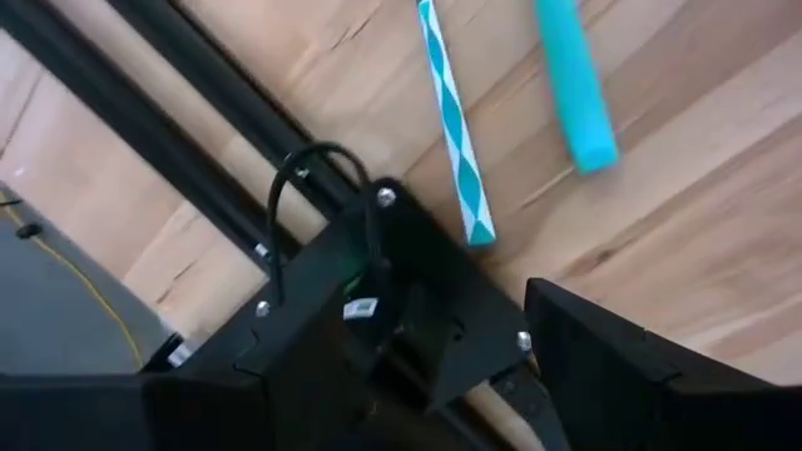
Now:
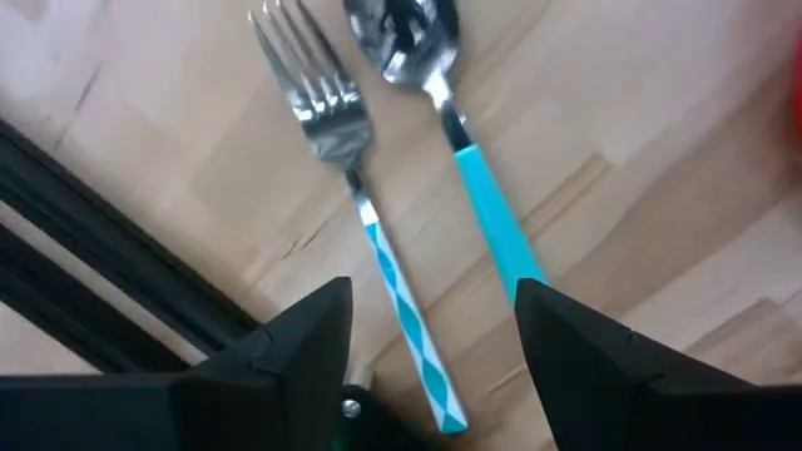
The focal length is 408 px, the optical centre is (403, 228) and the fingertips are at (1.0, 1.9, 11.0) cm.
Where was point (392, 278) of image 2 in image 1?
[440, 63]
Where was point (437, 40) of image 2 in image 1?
out of view
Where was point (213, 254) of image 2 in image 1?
[263, 49]
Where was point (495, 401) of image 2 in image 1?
[524, 220]
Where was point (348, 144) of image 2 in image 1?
out of view
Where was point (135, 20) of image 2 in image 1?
out of view
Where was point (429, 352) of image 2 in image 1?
[467, 151]
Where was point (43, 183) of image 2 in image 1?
out of view
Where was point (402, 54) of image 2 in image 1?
out of view
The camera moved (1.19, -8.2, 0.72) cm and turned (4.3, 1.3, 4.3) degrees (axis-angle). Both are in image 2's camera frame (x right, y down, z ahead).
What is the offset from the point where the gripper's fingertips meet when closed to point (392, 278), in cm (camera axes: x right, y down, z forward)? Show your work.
Same point in image 1: (440, 63)
Lens distortion: small
With the camera's turn undone = (440, 63) rotated by (-4.3, -1.3, -4.3) degrees = (419, 96)
Disparity in y = 96 − 278 = -182 px
Pixels from centre = 96 − 228 = -132 px
Depth = (focal length × move down − pixels from centre × move ahead) ÷ disparity = (408 × (-8.2) − (-132) × 0.72) ÷ (-182) = (-3345.6 − (-95.04)) ÷ (-182) = -3250.56 ÷ (-182) = 17.9 cm
Right of the camera = (x − centre x) × depth ÷ focal length = (392 − 403) × 17.9 ÷ 408 = -0.5 cm
Down from the camera = (y − centre y) × depth ÷ focal length = (278 − 228) × 17.9 ÷ 408 = 2.2 cm
Offset = (right, down, depth) − fingertips = (-0.5, 2.2, 17.9) − (1.0, 1.9, 11.0) = (-1.5, 0.3, 6.9) cm
Between the fingers? no
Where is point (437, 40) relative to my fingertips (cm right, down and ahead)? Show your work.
Same point in image 1: out of view, so can't triangulate
Depth ≈ 14.8 cm
Right of the camera = (x − centre x) × depth ÷ focal length = (437 − 403) × 14.8 ÷ 408 = 1.2 cm
Down from the camera = (y − centre y) × depth ÷ focal length = (40 − 228) × 14.8 ÷ 408 = -6.8 cm
Offset = (right, down, depth) − fingertips = (1.2, -6.8, 14.8) − (1.0, 1.9, 11.0) = (0.2, -8.7, 3.8) cm
Between the fingers? no
